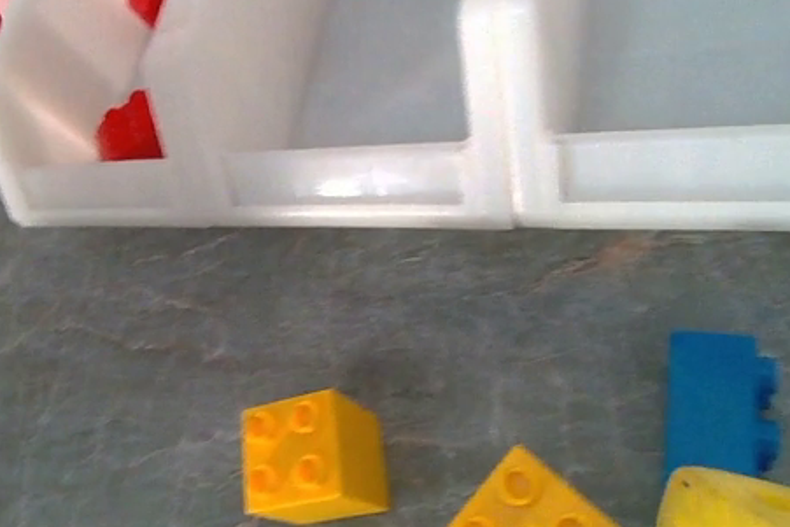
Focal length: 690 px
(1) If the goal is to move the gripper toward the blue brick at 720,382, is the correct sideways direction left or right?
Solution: Right
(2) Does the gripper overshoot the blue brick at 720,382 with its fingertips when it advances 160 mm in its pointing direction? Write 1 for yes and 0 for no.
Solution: 1
